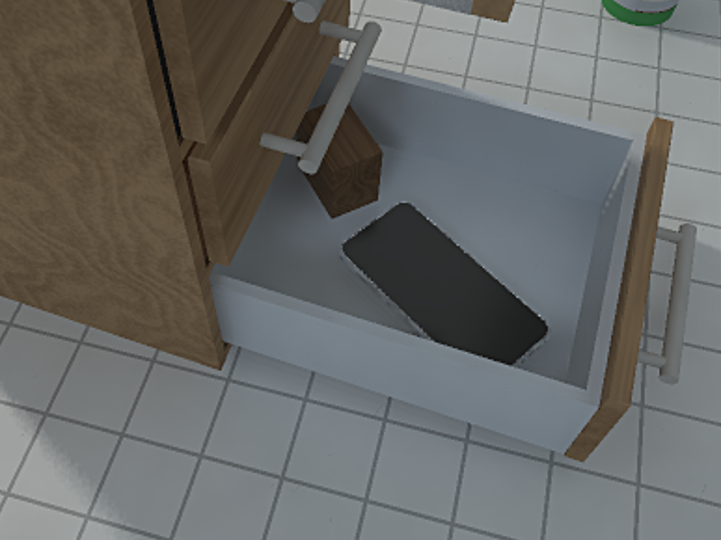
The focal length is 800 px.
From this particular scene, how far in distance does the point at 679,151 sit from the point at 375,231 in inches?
10.50

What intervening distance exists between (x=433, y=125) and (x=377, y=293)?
0.136 m

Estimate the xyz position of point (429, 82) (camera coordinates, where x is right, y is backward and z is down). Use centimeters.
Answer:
(4.9, -56.9, -13.3)

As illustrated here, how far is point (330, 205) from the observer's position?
58.1 cm

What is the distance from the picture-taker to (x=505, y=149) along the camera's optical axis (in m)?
0.593

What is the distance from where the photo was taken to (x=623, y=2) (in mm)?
722

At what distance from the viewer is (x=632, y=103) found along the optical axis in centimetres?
68.3

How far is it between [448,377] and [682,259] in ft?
0.585

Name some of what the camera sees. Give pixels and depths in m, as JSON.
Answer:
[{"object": "block", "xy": [343, 164], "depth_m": 0.548}, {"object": "phone", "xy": [442, 287], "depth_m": 0.556}]

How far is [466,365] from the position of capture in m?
0.455

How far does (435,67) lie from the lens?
2.287 feet

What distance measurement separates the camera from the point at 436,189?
61.1cm

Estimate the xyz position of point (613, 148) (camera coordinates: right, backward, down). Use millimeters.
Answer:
(174, -559, -84)

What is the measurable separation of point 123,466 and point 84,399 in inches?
2.16

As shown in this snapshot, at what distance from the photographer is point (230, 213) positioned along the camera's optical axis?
0.419 meters
